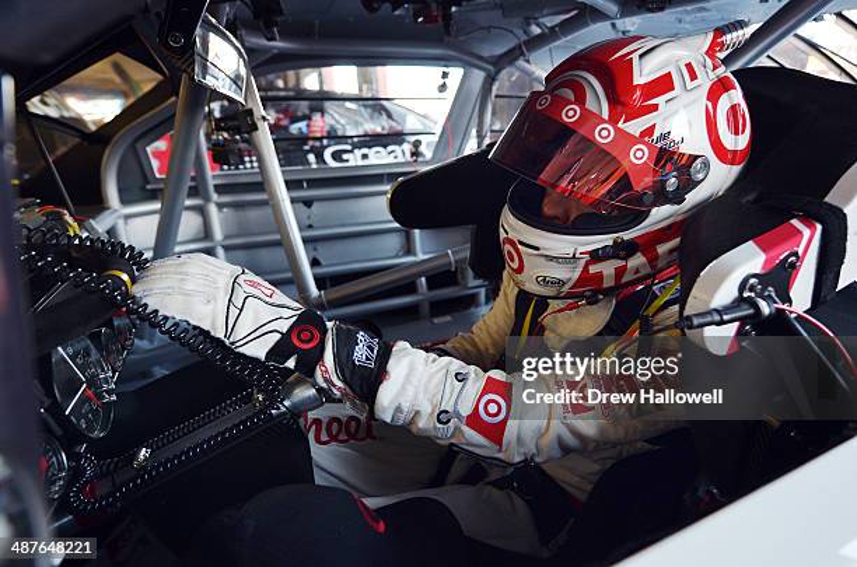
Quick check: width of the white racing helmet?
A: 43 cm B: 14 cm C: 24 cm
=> C
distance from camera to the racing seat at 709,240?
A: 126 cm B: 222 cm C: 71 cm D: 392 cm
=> C
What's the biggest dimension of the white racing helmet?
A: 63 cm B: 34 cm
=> B
